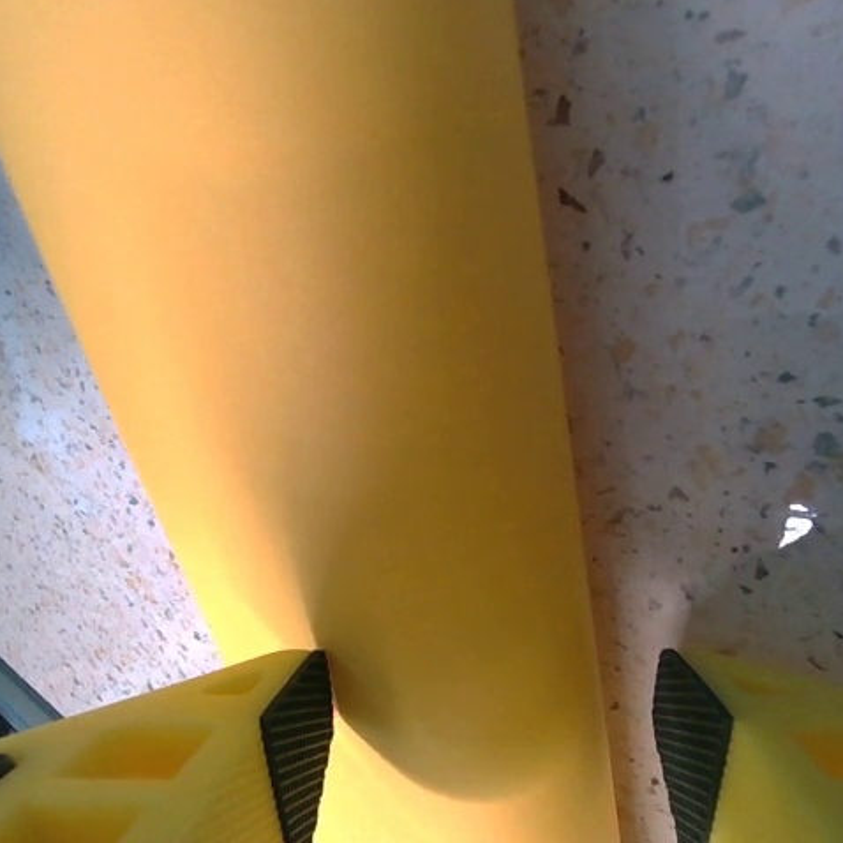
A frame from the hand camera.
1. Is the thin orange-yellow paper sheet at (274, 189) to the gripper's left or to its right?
left
